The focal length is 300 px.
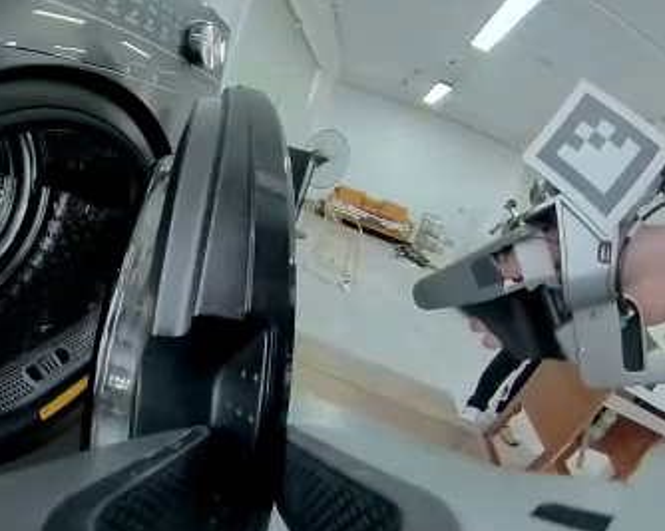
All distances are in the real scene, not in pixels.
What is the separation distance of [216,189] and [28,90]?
0.206m

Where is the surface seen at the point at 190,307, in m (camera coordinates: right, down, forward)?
(-0.045, 0.013, 0.087)

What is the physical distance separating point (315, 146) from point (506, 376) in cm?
321.6

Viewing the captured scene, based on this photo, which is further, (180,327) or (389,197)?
(389,197)

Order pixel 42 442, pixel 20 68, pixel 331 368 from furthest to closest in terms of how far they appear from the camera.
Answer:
pixel 331 368, pixel 42 442, pixel 20 68

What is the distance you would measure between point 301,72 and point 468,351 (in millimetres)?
3957

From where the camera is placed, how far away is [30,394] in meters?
0.231

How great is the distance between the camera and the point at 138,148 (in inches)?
11.27

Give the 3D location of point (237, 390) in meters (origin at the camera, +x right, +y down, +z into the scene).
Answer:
(-0.029, 0.042, 0.090)

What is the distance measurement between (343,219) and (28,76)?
18.808ft

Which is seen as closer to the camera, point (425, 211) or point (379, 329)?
point (379, 329)

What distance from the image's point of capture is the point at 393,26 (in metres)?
3.217

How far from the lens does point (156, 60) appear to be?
25.2cm

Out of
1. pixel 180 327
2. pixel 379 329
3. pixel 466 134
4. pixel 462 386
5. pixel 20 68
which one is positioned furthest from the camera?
pixel 466 134

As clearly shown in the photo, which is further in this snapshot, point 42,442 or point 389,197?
point 389,197

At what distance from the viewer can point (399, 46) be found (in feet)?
12.128

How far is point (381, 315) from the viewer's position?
2562 millimetres

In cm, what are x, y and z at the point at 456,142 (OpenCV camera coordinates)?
(236.1, -224.2, 550.8)

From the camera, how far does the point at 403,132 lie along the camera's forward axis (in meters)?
5.552

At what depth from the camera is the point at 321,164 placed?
3751mm

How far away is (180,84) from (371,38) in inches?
177.13

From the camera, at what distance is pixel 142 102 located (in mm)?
255

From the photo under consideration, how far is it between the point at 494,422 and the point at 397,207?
495.0cm
